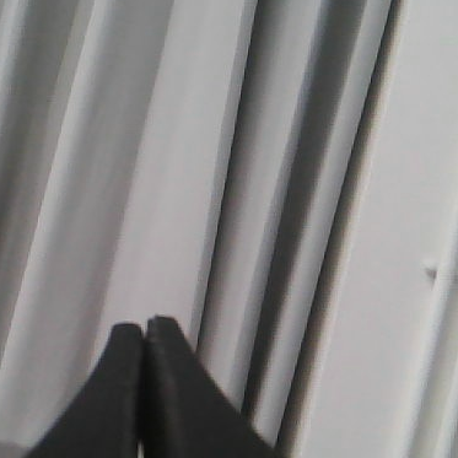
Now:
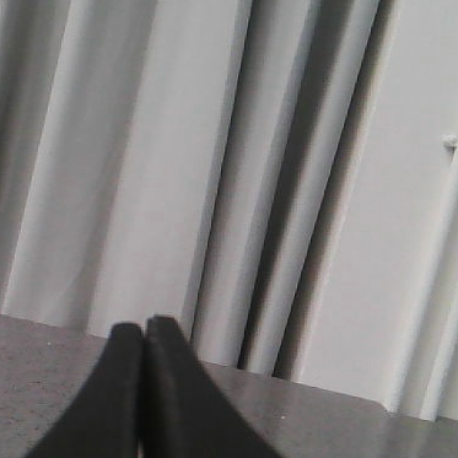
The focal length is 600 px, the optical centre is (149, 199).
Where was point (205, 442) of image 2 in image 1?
on the gripper
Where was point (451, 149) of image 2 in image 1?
[432, 275]
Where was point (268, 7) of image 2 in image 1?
[249, 135]
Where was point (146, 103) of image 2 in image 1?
[133, 224]
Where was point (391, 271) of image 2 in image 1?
[378, 397]
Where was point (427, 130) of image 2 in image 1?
[408, 255]
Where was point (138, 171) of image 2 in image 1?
[124, 291]
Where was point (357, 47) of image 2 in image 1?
[337, 173]
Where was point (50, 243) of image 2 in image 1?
[35, 366]
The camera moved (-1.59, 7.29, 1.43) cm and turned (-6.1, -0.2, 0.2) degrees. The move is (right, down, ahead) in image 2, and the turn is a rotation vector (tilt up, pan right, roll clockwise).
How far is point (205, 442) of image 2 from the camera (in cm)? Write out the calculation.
In image 1: it moves with the camera, so can't triangulate
Depth by eye ≈ 7.3 cm
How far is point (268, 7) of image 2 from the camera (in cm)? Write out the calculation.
In image 1: (249, 135)
Lens distortion: small
Corrected for the turn = (249, 135) rotated by (6.1, 0.2, -0.2) degrees = (253, 69)
Shift in y = 69 - 7 = 62 px
Pixels from centre = 69 - 199 = -130 px
Depth = (focal length * move down - pixels from centre * move ahead) / shift = (600 * 7.29 - (-130) * 1.43) / 62 = (4374 - (-185.9)) / 62 = 4559.9 / 62 = 73.5 cm
